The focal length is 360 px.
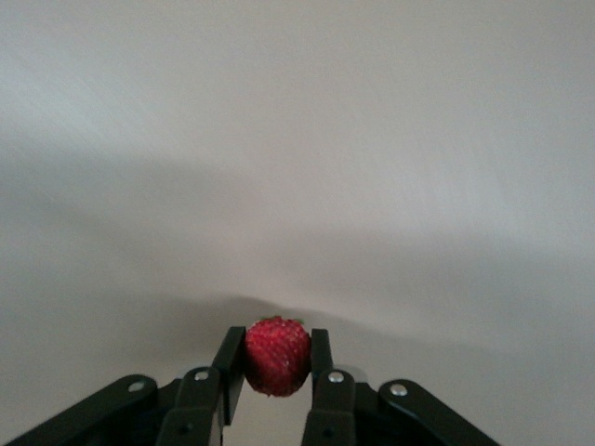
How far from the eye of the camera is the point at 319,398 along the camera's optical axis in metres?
0.106

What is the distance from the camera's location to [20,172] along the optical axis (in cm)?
16.8

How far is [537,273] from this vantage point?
0.191 meters

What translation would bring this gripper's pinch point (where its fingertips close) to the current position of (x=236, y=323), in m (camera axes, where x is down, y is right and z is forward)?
(-0.013, -0.022, 0.019)

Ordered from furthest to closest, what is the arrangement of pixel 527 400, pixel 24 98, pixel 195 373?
1. pixel 527 400
2. pixel 24 98
3. pixel 195 373

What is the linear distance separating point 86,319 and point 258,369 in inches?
3.88

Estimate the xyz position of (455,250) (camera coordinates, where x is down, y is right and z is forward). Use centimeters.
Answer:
(1.2, 8.0, 18.7)

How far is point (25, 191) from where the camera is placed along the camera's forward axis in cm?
16.9

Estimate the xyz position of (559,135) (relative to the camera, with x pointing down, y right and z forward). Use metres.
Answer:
(-0.047, 0.133, 0.184)

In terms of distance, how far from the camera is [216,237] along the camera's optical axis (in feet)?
0.583

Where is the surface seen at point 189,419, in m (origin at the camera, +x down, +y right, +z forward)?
(0.048, -0.028, 0.089)

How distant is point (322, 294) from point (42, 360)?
0.144 m

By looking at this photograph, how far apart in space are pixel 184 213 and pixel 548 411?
226mm

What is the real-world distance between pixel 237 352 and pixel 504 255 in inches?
5.70

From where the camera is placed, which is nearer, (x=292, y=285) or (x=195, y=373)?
(x=195, y=373)

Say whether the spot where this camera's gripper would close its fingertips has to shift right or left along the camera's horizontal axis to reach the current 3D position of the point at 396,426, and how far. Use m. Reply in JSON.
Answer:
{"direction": "right", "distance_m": 0.038}

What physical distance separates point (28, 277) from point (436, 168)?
0.208 m

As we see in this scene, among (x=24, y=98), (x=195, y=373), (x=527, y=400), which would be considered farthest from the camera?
(x=527, y=400)

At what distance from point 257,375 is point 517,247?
0.148 metres

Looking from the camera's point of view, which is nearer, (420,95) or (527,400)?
(420,95)

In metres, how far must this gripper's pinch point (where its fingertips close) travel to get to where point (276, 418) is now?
0.047

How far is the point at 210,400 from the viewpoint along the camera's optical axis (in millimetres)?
103

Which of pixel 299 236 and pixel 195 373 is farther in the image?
pixel 299 236

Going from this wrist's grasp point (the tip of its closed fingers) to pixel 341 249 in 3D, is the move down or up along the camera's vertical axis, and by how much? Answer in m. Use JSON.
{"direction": "up", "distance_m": 0.051}

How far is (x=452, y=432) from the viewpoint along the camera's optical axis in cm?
9.1

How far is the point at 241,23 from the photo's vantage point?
0.550ft

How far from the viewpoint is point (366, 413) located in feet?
0.352
